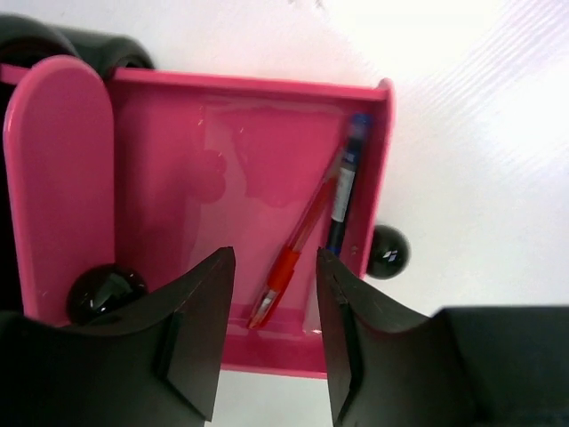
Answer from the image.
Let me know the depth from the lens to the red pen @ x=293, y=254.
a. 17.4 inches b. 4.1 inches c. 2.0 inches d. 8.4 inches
d
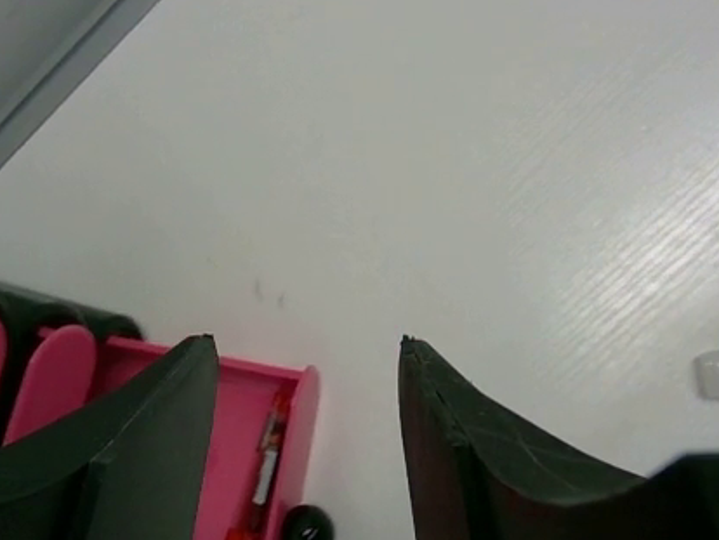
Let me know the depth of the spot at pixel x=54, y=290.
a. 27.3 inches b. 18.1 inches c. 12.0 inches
b
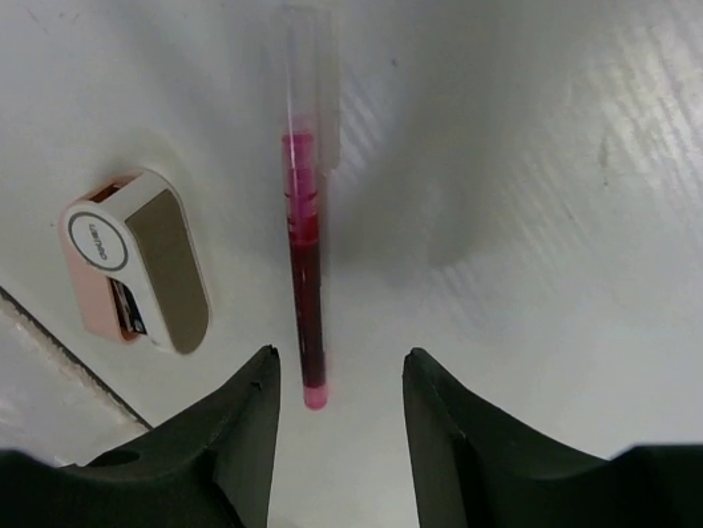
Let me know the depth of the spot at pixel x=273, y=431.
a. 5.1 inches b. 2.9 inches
a
